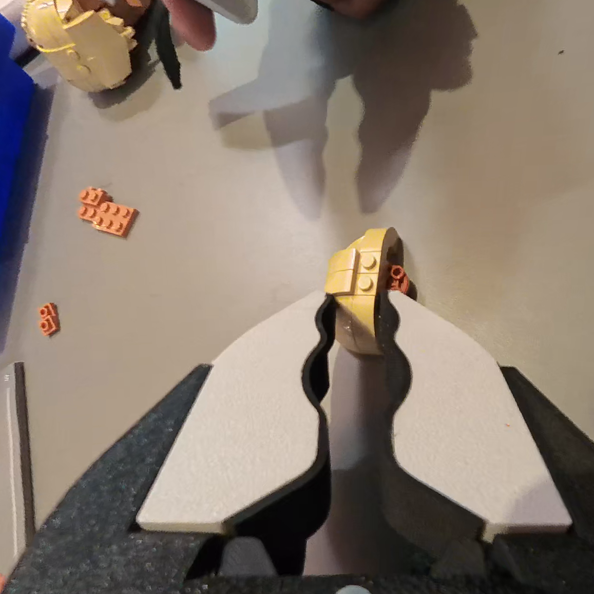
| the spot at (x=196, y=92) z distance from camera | 10.0 in. |
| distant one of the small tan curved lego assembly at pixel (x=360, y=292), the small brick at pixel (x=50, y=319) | The small brick. |
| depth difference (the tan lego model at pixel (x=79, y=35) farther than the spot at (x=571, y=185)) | 4.6 in. |
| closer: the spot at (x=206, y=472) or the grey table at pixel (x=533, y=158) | The spot at (x=206, y=472). |
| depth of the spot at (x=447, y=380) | 3.3 in. |
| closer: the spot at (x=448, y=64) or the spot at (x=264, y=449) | The spot at (x=264, y=449). |
